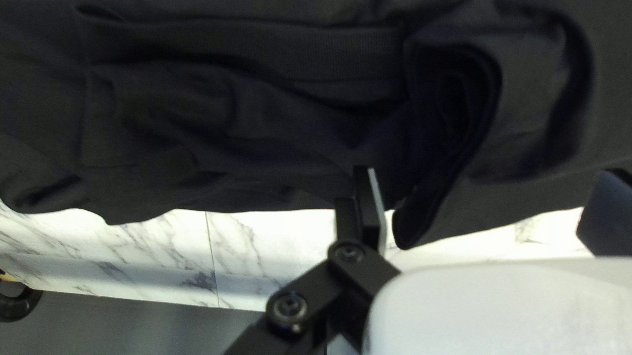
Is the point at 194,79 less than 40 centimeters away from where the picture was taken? yes
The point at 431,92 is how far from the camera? 18.5 centimeters
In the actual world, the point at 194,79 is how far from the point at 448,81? 12.1 centimeters
